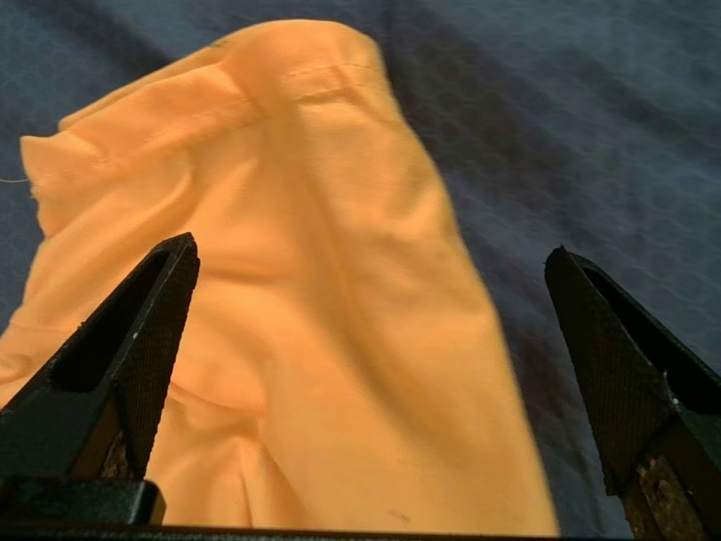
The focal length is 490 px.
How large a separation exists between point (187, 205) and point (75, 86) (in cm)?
6.4

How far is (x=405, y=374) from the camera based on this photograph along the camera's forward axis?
0.124 m

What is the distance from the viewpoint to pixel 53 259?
0.157m

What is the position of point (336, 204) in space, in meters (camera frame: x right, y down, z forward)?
(-0.007, -0.017, 0.127)

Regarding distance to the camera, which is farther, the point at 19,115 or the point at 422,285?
the point at 19,115

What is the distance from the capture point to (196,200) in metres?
0.153

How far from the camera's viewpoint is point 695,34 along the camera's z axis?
127mm

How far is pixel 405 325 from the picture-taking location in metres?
0.124

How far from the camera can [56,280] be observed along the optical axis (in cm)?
15.5

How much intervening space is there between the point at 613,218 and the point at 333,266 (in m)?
0.076

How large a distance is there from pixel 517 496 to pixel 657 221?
7.9 centimetres

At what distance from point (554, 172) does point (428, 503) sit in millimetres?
92

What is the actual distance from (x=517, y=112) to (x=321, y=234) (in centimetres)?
6.4

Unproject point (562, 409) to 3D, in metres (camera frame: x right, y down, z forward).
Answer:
(0.055, 0.038, 0.137)

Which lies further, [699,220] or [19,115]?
[19,115]

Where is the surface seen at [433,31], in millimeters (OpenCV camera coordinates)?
(21, -68, 140)

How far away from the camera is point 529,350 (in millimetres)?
138

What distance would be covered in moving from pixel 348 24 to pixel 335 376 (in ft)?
0.342

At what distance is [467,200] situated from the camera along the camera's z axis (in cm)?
14.1

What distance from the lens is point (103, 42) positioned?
0.529 ft
